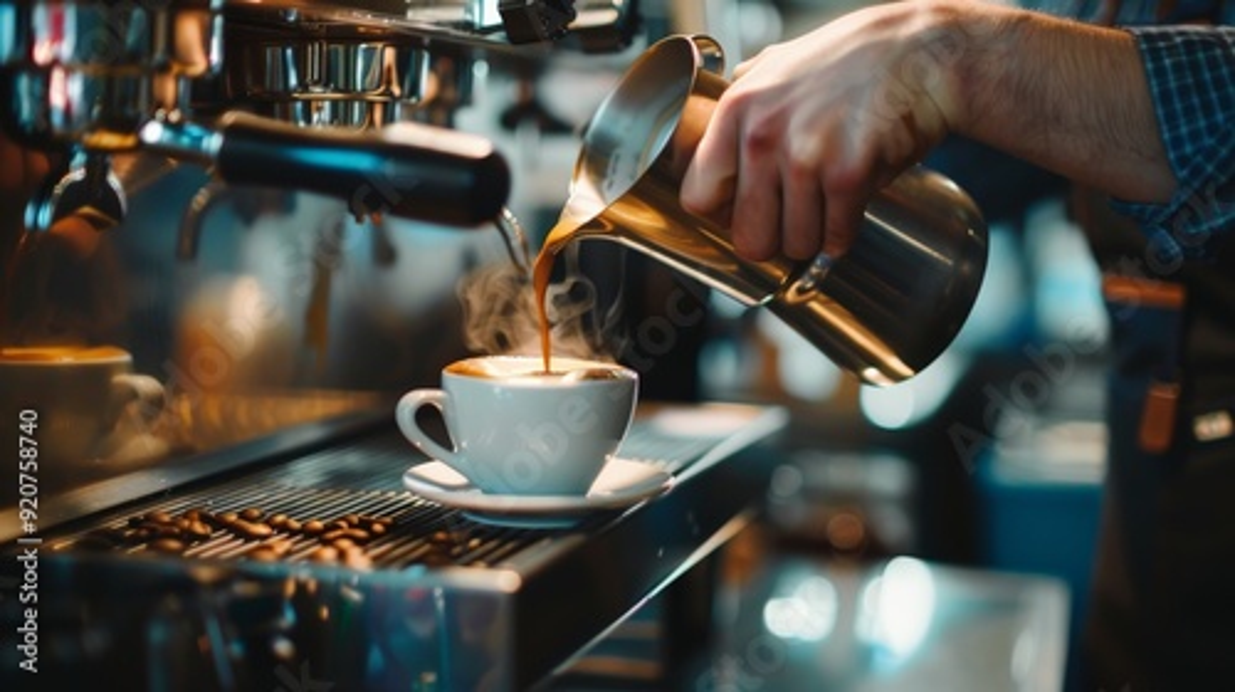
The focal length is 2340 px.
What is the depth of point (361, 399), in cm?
134.7
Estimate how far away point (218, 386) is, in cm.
119.9
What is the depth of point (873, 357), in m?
1.141
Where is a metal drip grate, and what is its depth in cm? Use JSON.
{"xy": [347, 510], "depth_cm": 109.5}
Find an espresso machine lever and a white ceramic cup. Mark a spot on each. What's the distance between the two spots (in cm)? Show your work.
Espresso machine lever: pixel (351, 166), depth ~ 105.2 cm
White ceramic cup: pixel (524, 421), depth ~ 108.1 cm
Gap across the image ~ 13.9 cm
Depth gap = 108.1 - 105.2 = 2.9 cm
Total distance = sqrt(gap across the image**2 + depth gap**2) = sqrt(13.9**2 + 2.9**2) = 14.2 cm
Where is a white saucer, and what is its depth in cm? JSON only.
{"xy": [539, 505], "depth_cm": 104.0}
